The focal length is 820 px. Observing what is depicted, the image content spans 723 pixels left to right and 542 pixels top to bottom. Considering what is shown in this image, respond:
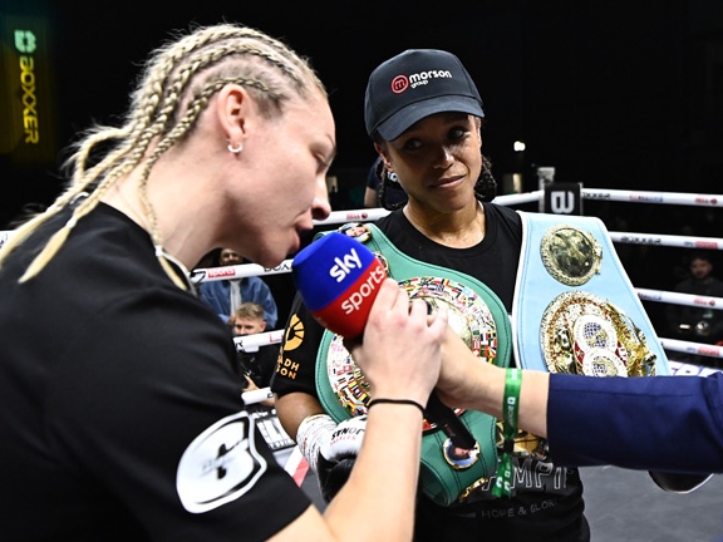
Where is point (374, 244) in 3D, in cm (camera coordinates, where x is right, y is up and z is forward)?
(2, 4, 132)

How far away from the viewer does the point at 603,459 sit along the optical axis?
1.09 m

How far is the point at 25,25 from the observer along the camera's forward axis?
18.6 ft

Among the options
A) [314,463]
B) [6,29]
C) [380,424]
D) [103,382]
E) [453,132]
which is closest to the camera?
[103,382]

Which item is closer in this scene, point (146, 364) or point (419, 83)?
point (146, 364)

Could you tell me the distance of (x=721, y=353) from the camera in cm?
364

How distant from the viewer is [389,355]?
0.89m

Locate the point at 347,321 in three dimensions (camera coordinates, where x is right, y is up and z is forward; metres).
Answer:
(-0.02, -0.06, 0.92)

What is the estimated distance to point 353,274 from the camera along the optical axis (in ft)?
3.06

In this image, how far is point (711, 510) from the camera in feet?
8.94

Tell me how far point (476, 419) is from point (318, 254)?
44 cm

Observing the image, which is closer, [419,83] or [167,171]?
[167,171]

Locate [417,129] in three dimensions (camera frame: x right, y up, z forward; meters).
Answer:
(0.10, 0.24, 1.39)

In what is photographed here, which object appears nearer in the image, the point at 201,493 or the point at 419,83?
the point at 201,493

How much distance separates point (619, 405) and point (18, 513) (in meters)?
0.75

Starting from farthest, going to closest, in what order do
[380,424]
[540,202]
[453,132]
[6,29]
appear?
[6,29], [540,202], [453,132], [380,424]

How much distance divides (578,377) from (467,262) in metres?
0.31

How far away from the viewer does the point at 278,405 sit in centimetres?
138

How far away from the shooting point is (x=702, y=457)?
3.42ft

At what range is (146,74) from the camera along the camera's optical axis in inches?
38.9

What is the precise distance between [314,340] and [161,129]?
0.54 metres

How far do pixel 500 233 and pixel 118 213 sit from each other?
79cm

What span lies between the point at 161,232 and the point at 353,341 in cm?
25
